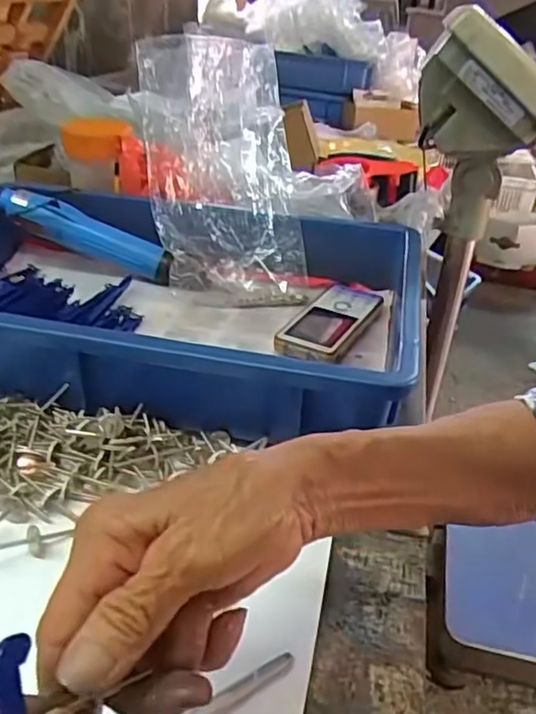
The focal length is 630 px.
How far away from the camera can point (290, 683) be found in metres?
0.285

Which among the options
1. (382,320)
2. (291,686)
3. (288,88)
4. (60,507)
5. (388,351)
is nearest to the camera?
(291,686)

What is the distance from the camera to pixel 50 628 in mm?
219

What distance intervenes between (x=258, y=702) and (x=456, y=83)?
2.115 ft

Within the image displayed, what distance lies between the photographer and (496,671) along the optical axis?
38.40 inches

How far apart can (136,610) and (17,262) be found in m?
0.573

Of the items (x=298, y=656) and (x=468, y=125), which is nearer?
(x=298, y=656)

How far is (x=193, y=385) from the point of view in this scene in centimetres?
41.2

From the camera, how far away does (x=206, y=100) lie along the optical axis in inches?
25.13

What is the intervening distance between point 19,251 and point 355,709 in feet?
1.971

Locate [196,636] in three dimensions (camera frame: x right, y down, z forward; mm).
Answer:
(-26, 101, 229)

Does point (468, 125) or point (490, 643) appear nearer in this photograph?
point (468, 125)

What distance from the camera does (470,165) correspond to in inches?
30.16

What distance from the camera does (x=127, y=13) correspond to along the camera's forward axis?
6.214 ft

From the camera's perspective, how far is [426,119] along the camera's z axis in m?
0.728

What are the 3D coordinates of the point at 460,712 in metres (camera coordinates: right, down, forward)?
(0.306, 0.563, 0.990)

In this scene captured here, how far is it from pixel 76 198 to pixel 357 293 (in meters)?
0.301

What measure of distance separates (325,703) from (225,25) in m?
2.296

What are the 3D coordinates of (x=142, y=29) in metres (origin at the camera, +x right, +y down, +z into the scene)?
(-0.381, -0.996, 1.946)

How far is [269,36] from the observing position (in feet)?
6.717

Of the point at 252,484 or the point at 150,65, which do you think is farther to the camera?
the point at 150,65

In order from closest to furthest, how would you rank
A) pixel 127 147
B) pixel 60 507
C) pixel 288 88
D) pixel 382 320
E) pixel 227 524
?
1. pixel 227 524
2. pixel 60 507
3. pixel 382 320
4. pixel 127 147
5. pixel 288 88

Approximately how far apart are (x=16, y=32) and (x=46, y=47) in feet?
0.709
